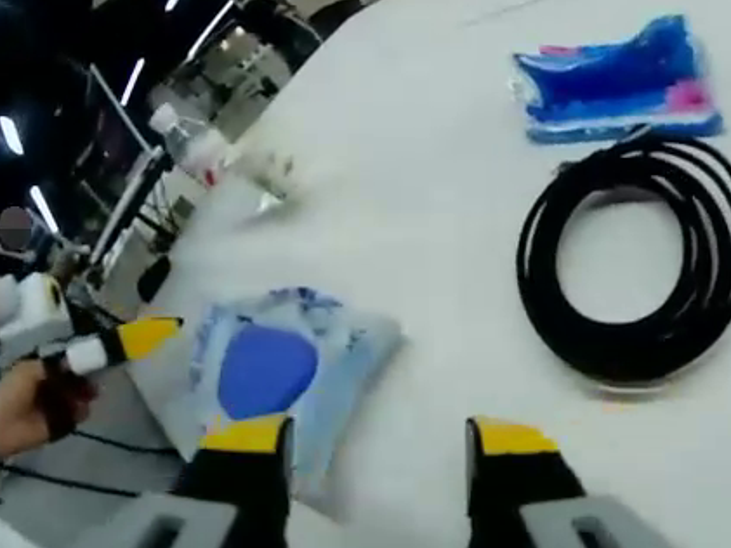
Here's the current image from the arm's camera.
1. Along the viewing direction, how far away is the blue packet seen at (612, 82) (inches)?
Roughly 6.4 in
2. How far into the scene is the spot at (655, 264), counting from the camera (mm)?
Roughly 119 mm
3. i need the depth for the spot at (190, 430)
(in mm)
Roughly 279 mm
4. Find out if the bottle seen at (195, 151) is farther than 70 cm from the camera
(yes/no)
No
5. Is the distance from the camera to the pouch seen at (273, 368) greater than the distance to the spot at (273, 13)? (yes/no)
No
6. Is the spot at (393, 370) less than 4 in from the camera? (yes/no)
No
